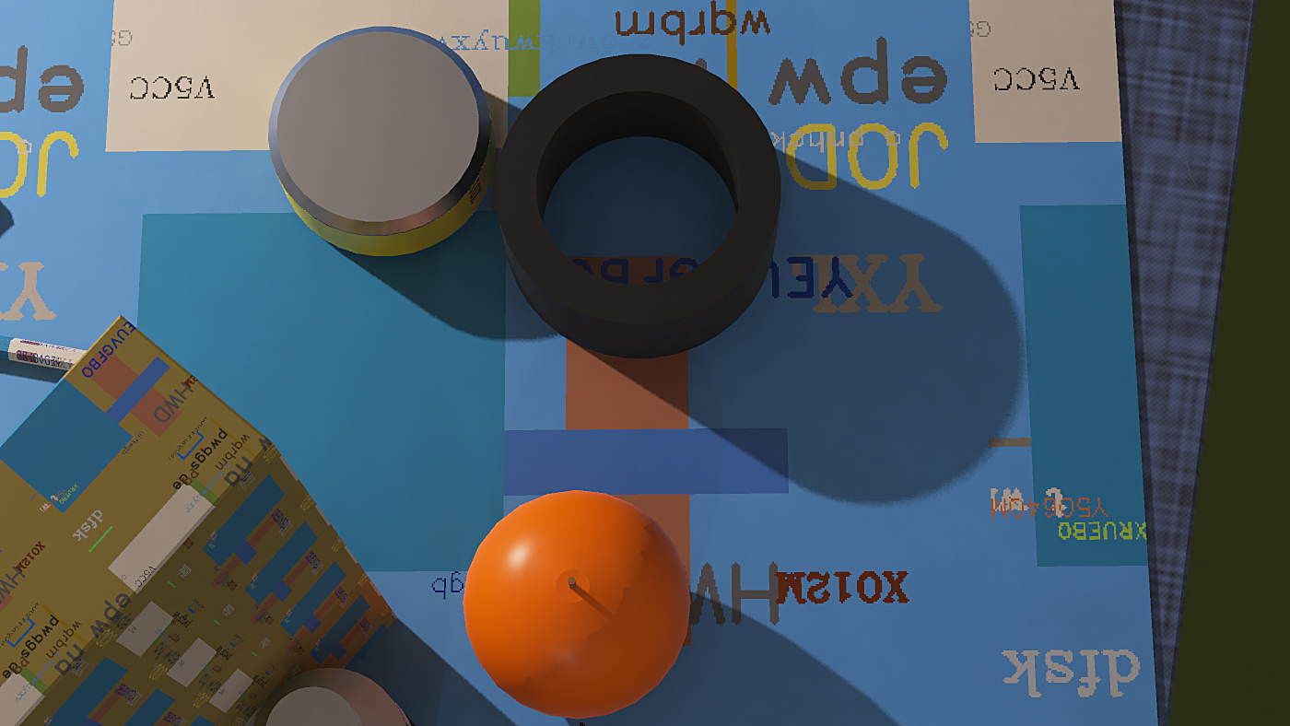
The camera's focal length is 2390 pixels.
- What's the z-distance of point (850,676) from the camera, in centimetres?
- 88.6cm
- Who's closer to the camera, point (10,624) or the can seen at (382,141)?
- point (10,624)
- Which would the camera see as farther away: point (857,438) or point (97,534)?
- point (857,438)
